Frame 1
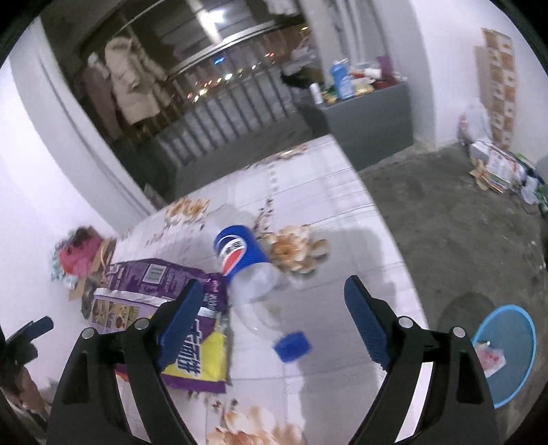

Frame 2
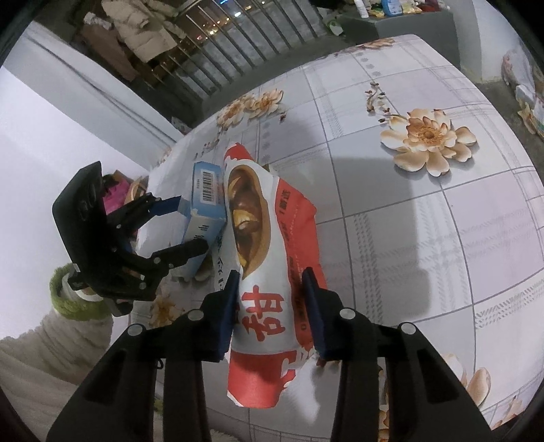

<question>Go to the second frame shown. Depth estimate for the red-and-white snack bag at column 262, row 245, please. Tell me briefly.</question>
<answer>Somewhere near 11.1 cm.</answer>
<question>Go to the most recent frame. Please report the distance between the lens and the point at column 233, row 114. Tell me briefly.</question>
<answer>Around 37.3 cm.</answer>
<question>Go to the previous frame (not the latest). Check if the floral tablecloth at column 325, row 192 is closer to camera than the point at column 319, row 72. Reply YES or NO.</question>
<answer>YES.</answer>
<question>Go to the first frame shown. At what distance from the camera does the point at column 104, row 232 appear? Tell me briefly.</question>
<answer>Maybe 112.4 cm.</answer>
